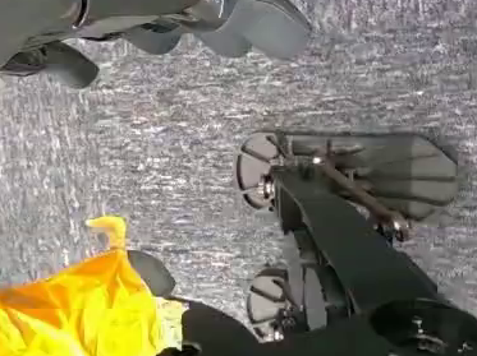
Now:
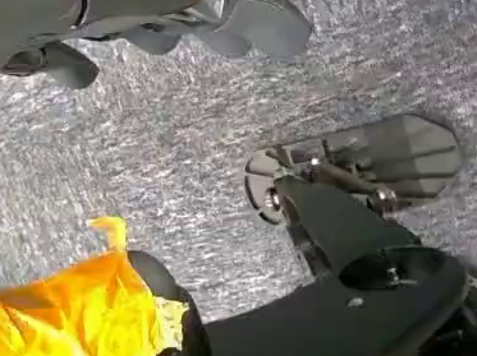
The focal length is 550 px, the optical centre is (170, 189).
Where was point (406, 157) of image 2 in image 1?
[404, 176]
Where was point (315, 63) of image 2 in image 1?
[340, 59]
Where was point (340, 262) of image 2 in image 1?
[367, 301]
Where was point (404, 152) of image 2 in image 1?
[404, 171]
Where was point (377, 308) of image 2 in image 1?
out of view
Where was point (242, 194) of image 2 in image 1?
[230, 170]
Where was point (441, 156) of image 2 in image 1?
[438, 184]
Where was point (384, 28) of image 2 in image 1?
[419, 43]
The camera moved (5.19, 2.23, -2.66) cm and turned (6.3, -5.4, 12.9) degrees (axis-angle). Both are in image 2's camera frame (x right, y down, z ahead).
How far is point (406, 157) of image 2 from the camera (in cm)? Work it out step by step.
Same point in image 1: (404, 176)
Lens distortion: small
With the camera's turn undone = (404, 176) rotated by (-6.3, 5.4, -12.9) degrees = (465, 177)
Disparity in x = 465 - 406 = 59 px
Pixels from centre = 465 - 170 = 295 px
Depth = (focal length * move right - pixels from centre * move ahead) / disparity = (550 * 5.19 - 295 * (-2.66)) / 59 = (2854.5 - (-784.7)) / 59 = 3639.2 / 59 = 61.7 cm
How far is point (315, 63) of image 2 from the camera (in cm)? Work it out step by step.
Same point in image 1: (340, 59)
Lens distortion: small
With the camera's turn undone = (340, 59) rotated by (-6.3, 5.4, -12.9) degrees = (366, 78)
Disparity in x = 366 - 315 = 51 px
Pixels from centre = 366 - 170 = 196 px
Depth = (focal length * move right - pixels from centre * move ahead) / disparity = (550 * 5.19 - 196 * (-2.66)) / 51 = (2854.5 - (-521.36)) / 51 = 3375.86 / 51 = 66.2 cm
